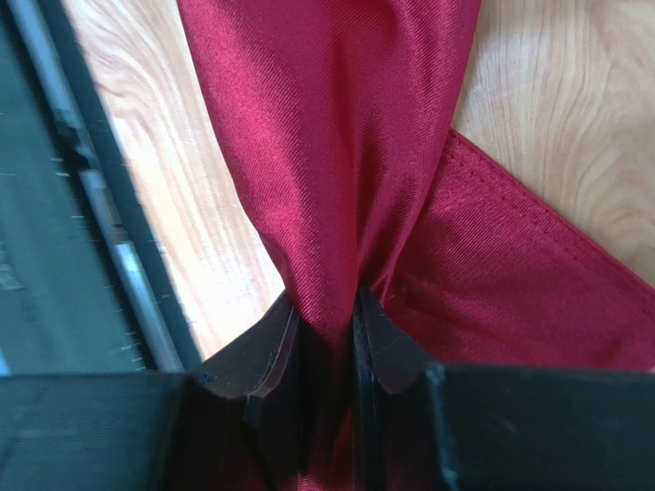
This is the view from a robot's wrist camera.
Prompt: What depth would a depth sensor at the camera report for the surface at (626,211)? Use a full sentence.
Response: The image puts the surface at (626,211) at a depth of 11.7cm.

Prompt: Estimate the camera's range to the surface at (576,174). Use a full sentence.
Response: The distance between the camera and the surface at (576,174) comes out to 11.9cm.

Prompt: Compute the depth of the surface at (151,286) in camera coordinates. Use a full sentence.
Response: Relative to the camera, the surface at (151,286) sits at a depth of 22.6cm.

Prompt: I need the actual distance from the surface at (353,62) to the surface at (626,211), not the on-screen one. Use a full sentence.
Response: distance from the surface at (353,62) to the surface at (626,211) is roughly 8.4cm

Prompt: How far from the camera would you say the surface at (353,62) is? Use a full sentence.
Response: The camera sees the surface at (353,62) at a depth of 12.1cm.

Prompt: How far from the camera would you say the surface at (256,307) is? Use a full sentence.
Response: In this image, the depth of the surface at (256,307) is roughly 17.9cm.

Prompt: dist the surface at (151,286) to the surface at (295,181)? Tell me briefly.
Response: Straight-line distance, the surface at (151,286) to the surface at (295,181): 14.5cm.

